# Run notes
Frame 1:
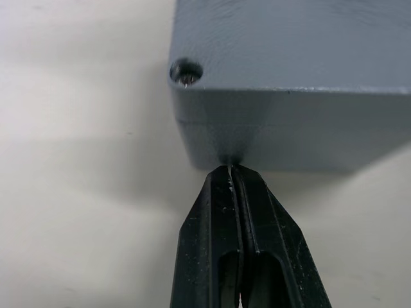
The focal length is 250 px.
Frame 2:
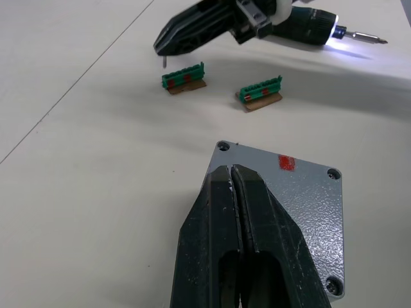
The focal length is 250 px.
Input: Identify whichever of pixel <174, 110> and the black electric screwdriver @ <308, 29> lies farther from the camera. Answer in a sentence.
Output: From the camera's viewpoint, the farther of pixel <174, 110> and the black electric screwdriver @ <308, 29> is the black electric screwdriver @ <308, 29>.
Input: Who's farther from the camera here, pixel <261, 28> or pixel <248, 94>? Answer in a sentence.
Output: As for pixel <261, 28> and pixel <248, 94>, the farther away is pixel <248, 94>.
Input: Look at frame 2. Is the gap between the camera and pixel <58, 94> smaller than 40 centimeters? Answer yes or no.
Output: yes
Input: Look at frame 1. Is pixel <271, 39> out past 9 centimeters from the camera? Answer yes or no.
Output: no
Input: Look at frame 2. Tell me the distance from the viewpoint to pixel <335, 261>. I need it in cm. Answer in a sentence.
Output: The distance between the lens and pixel <335, 261> is 11 centimeters.
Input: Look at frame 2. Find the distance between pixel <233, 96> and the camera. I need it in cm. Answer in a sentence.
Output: Pixel <233, 96> sits 25 centimeters from the camera.
